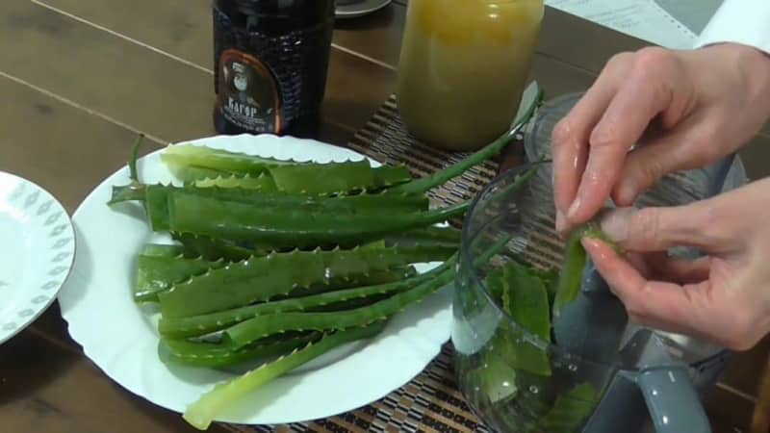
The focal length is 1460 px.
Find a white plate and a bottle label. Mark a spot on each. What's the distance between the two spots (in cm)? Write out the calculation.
White plate: at (183, 386), depth ≈ 90.0 cm
Bottle label: at (248, 92), depth ≈ 109.5 cm
Difference across the image ≈ 19.9 cm
Depth difference = 109.5 − 90.0 = 19.5 cm
Total distance = √(difference across the image² + depth difference²) = √(19.9² + 19.5²) = 27.9 cm
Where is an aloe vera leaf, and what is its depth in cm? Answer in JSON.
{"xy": [293, 221], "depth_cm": 97.0}
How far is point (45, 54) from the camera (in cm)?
119.2
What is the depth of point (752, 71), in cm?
98.2
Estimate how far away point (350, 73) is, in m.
1.247
